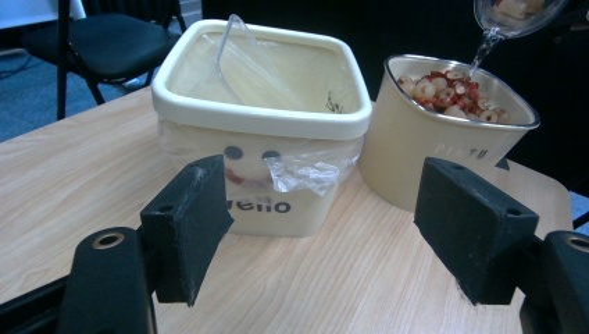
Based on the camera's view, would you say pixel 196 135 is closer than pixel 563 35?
Yes

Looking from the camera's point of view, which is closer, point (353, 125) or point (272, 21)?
point (353, 125)

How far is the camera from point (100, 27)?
3.257ft

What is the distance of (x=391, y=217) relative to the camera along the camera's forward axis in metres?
0.34

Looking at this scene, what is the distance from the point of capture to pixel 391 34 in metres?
1.16

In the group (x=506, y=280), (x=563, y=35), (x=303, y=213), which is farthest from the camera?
(x=563, y=35)

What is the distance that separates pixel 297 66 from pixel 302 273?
0.21 meters

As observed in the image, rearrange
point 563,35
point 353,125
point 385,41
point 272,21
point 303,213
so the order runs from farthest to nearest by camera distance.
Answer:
point 272,21
point 385,41
point 563,35
point 303,213
point 353,125

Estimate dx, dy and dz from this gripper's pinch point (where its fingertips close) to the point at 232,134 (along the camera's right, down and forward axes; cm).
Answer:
(-5.2, -2.9, 9.5)

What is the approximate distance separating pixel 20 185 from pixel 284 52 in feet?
0.99

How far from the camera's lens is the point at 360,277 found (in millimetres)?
278

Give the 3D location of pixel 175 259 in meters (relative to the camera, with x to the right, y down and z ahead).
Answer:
(-0.028, 0.022, 0.071)

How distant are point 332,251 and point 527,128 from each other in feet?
0.69

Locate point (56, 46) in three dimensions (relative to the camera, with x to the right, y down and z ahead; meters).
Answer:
(-0.668, -0.338, 0.841)

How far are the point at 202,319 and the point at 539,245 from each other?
23.3 cm

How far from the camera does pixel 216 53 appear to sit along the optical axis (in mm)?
303

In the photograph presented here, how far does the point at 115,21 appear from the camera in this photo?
1.04 metres

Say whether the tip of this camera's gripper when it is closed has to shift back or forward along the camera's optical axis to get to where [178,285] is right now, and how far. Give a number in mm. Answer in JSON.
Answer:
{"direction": "back", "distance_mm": 40}

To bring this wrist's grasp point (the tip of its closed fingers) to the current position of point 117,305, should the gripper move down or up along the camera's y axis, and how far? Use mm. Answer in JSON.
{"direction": "down", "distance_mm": 17}

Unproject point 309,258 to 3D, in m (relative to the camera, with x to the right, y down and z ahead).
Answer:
(0.015, 0.087, 0.286)

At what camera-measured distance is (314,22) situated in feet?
4.36

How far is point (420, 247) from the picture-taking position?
1.023 ft

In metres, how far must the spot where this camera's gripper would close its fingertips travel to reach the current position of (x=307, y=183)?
0.11

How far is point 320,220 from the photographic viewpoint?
29.0 cm

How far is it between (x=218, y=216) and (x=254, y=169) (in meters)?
0.13

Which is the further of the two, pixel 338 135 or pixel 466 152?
pixel 466 152

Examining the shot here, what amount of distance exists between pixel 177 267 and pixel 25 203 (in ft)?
1.04
